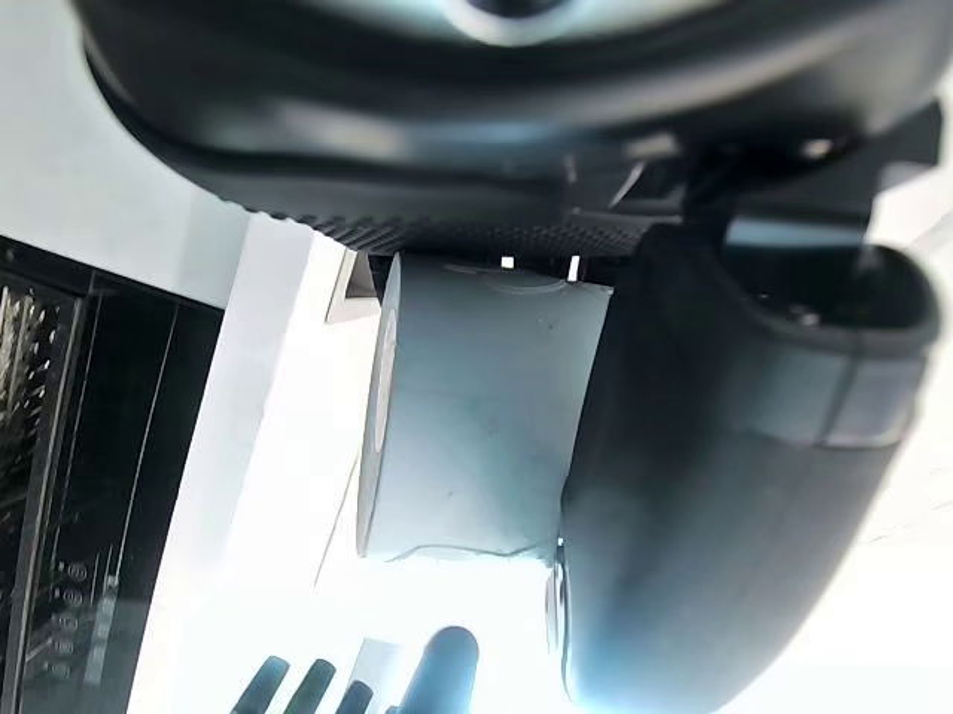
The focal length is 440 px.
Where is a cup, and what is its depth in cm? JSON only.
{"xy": [478, 424], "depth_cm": 8.6}
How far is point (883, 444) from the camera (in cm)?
4.4
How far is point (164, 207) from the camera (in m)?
0.30
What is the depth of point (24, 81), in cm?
27.9
